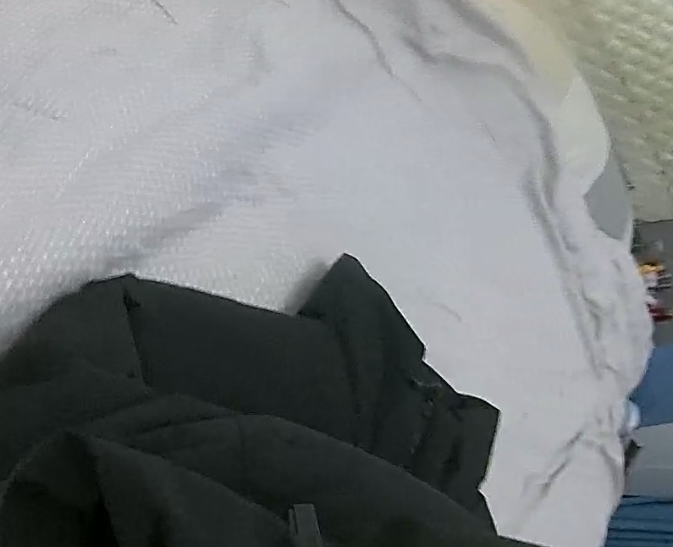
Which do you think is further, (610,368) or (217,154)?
(610,368)

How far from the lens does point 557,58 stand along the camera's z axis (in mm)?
812

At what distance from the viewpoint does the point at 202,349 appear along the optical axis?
25.7 cm

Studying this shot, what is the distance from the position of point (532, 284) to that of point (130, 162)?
551 mm

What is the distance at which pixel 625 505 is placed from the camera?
1.806m

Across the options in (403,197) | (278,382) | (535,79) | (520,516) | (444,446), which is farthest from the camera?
(535,79)

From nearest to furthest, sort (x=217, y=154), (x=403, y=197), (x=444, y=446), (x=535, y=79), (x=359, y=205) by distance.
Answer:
1. (x=217, y=154)
2. (x=444, y=446)
3. (x=359, y=205)
4. (x=403, y=197)
5. (x=535, y=79)

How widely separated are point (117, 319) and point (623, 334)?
98.3 centimetres

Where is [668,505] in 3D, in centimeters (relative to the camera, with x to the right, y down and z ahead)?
(141.5, 83.8, 167.5)

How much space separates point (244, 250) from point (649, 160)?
1200 mm

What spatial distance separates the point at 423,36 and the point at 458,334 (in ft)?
1.121

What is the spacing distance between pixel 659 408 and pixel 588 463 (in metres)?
0.661

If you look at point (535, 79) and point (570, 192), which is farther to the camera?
point (570, 192)

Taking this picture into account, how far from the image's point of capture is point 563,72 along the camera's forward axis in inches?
32.32

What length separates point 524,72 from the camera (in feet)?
2.133

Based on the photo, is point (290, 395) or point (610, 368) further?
point (610, 368)

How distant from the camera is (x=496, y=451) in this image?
555 millimetres

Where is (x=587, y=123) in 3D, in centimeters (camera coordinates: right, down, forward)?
(46.7, -29.6, 86.6)

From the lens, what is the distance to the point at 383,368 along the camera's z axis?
358 millimetres

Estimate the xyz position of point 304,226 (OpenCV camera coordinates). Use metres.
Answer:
(-0.024, -0.036, 0.393)

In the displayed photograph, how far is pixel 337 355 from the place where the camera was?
32.4cm

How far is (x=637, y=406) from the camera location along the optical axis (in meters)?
1.212

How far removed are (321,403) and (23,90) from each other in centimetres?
25.8
